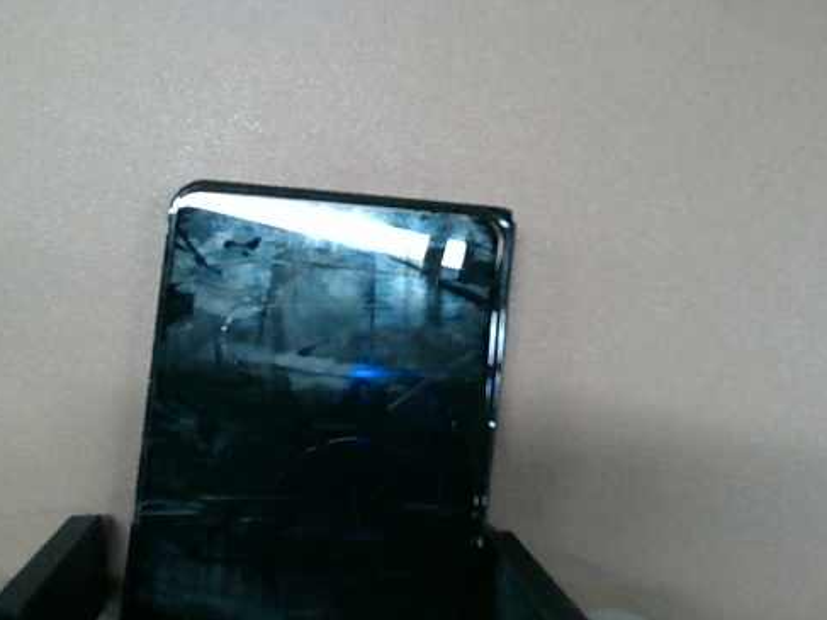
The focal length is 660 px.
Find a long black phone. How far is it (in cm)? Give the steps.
Position in the image: (318, 450)
Edges: (143, 439), (489, 471)
Size in the image = sqrt((489 - 143)^2 + (471 - 439)^2) = 347 px
Actual size ≈ 7.2 cm
Distance from the camera = focal length * actual size / size in the image = 660 * 7.2 / 347 = 13.7 cm
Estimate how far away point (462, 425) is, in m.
0.135
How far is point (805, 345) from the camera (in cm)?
14.0
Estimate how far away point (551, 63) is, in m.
0.146
